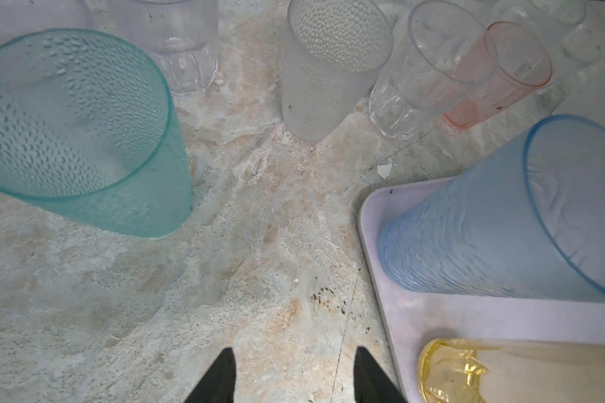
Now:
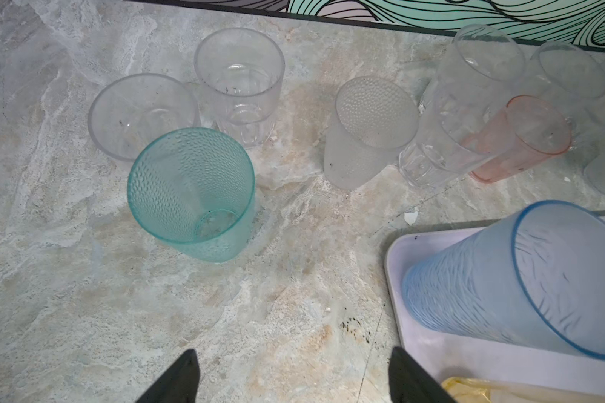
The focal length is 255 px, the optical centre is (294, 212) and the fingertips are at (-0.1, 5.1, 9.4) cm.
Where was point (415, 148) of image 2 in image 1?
[388, 88]
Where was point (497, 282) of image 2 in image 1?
[503, 221]
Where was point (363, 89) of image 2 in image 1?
[324, 4]
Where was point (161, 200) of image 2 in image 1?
[43, 150]
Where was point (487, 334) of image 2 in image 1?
[481, 289]
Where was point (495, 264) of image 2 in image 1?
[501, 195]
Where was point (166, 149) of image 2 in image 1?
[31, 67]
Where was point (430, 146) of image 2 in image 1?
[405, 80]
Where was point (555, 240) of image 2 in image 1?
[560, 168]
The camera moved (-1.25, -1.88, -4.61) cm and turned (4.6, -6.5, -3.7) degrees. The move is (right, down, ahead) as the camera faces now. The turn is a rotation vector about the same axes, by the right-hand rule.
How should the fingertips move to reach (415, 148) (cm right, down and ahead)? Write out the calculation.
Same point in image 1: (388, 88)
Lens distortion: small
With the camera's turn undone = (388, 88) rotated by (-4.6, 6.5, 3.7) degrees = (426, 114)
Disparity in y = 114 - 148 = -34 px
Pixels from centre = 114 - 212 = -98 px
Depth = (focal length × move down - pixels from centre × move ahead) / disparity = (255 × (-1.88) - (-98) × (-4.61)) / (-34) = (-479.4 - 451.78) / (-34) = -931.18 / (-34) = 27.4 cm
Right of the camera ≈ 13.0 cm
Down from the camera ≈ -6.5 cm
Offset = (right, down, depth) - fingertips = (13.0, -6.5, 27.4) - (-0.1, 5.1, 9.4) = (13.1, -11.6, 18.0) cm
Between the fingers? no
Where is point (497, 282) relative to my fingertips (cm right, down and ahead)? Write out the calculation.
Same point in image 1: (503, 221)
Lens distortion: small
With the camera's turn undone = (503, 221) rotated by (-4.6, 6.5, 3.7) degrees = (557, 260)
Disparity in x = 557 - 497 = 60 px
Pixels from centre = 557 - 294 = 263 px
Depth = (focal length × move right - pixels from centre × move ahead) / disparity = (255 × (-1.25) - 263 × (-4.61)) / 60 = (-318.75 - (-1212.43)) / 60 = 893.68 / 60 = 14.9 cm
Right of the camera ≈ 11.9 cm
Down from the camera ≈ 3.8 cm
Offset = (right, down, depth) - fingertips = (11.9, 3.8, 14.9) - (-0.1, 5.1, 9.4) = (12.0, -1.3, 5.5) cm
Between the fingers? no
